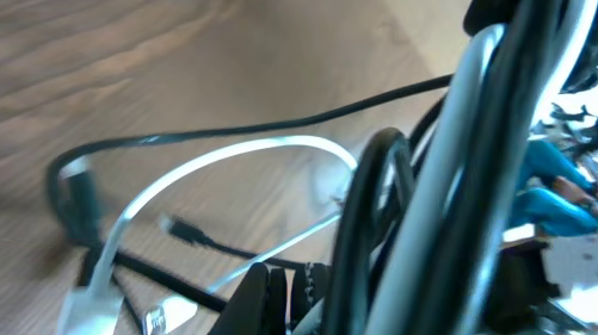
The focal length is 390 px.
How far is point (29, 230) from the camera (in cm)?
22.5
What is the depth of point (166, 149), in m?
0.312
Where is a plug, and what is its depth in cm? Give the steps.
Pixel: (104, 301)
Edges: (60, 318), (113, 332)
Size in pixels = √((113 − 60)² + (332 − 318)²) = 55 px
True size ≈ 3.0 cm
Depth = focal length × true size ÷ size in pixels = 390 × 3.0 ÷ 55 = 21.3 cm
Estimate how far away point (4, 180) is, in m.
0.225
